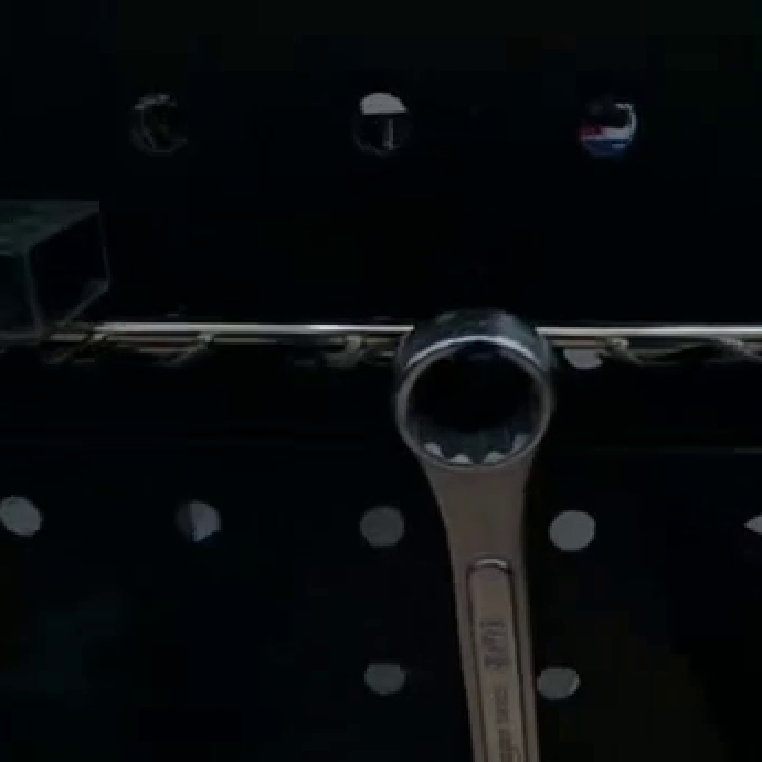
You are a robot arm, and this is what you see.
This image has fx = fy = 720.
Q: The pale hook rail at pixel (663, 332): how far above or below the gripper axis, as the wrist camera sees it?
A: Up by 3.0 centimeters.
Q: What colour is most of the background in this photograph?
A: Most of the background is black.
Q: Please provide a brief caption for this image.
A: Ring-ended wrench against a dark perforated surface
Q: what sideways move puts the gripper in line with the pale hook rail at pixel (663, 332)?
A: Right by 2.4 centimeters.
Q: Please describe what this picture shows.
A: A metal wrench with a ring-shaped end is seen in front of a dark surface with round holes, with a shiny horizontal rail running behind the ring.
